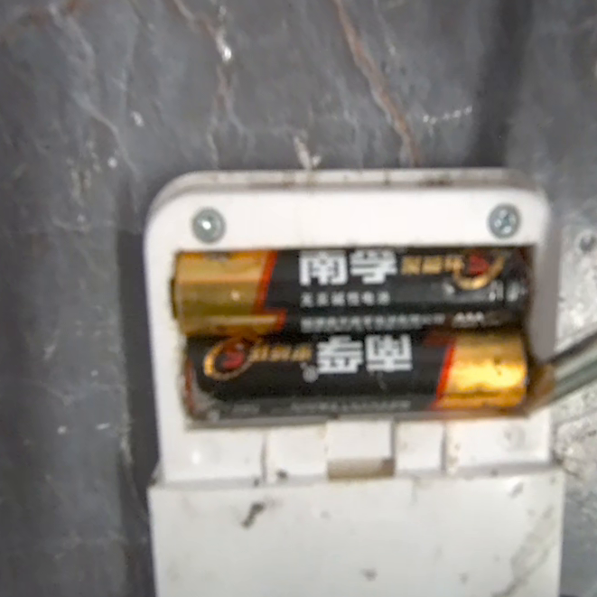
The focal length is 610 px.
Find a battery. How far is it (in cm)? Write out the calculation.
Position in the image: (377, 289)
Edges: (171, 294), (529, 288)
Size in pixels = sqrt((529 - 171)**2 + (294 - 288)**2) = 358 px
Physical size ~ 4.4 cm
Distance = focal length * physical size / size in pixels = 610 * 4.4 / 358 = 7.5 cm
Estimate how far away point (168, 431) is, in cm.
7.6
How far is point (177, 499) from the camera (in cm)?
7.6
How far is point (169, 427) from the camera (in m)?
0.076
